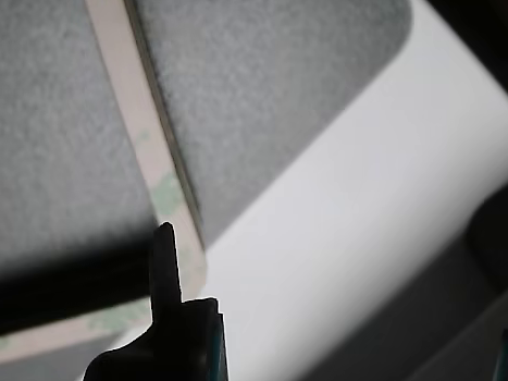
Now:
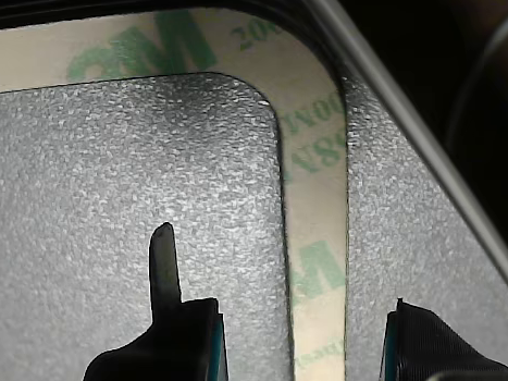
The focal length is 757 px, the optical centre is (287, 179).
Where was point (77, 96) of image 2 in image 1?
out of view
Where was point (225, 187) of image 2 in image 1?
out of view
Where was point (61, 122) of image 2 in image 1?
out of view
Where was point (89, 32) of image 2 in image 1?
out of view
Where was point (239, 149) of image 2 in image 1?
out of view
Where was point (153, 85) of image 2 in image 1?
out of view
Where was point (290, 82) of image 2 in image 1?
out of view
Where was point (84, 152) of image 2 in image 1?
out of view
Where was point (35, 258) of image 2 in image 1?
out of view
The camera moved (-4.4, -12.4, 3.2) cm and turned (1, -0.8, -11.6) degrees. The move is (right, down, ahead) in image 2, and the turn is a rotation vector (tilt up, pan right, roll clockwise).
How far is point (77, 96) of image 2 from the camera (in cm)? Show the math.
Match in image 1: out of view, so can't triangulate
Estimated depth ≈ 14.2 cm
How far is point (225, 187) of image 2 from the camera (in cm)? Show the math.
Match in image 1: out of view, so can't triangulate
Estimated depth ≈ 15.5 cm
